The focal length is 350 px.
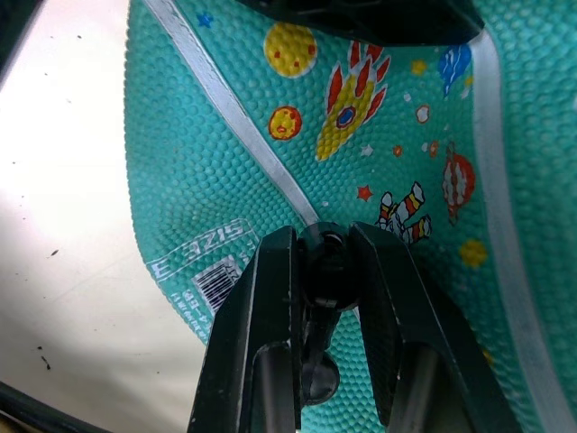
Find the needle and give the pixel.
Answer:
(324, 243)

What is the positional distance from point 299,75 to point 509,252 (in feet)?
0.196

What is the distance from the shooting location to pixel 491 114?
67mm

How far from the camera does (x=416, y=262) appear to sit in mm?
74

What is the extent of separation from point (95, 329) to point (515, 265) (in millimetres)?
164

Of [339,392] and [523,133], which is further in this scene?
[339,392]

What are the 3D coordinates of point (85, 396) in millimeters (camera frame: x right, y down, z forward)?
(-88, 80, 153)

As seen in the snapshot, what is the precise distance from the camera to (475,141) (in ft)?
0.228

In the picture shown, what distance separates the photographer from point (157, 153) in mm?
91

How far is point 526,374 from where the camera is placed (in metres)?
0.066

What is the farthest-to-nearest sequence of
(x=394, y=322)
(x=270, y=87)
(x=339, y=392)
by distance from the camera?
(x=339, y=392) > (x=270, y=87) > (x=394, y=322)

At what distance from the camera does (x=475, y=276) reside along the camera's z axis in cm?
7.1

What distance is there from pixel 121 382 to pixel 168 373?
0.020 metres

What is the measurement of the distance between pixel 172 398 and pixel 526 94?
175mm

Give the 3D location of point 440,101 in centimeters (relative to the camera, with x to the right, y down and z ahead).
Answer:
(3.6, -2.6, 8.1)

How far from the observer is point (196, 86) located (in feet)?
0.268

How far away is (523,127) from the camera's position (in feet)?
0.207

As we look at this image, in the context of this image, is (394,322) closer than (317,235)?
Yes
